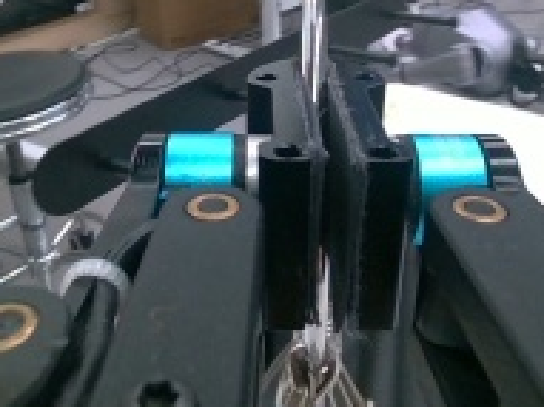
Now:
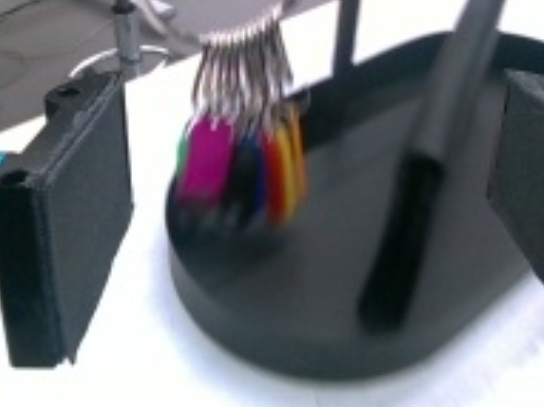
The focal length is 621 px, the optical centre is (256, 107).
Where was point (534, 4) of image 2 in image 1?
hidden
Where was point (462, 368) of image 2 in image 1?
out of view
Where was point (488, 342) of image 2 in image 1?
out of view
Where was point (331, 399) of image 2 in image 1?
out of view
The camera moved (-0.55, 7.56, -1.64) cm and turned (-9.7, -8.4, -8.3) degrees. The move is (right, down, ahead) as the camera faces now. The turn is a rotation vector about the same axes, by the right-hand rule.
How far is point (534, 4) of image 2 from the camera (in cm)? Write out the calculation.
In image 1: hidden, so can't triangulate
Depth ~ 54.5 cm
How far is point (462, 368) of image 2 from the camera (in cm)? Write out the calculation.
In image 1: out of view, so can't triangulate
Depth ~ 25.1 cm
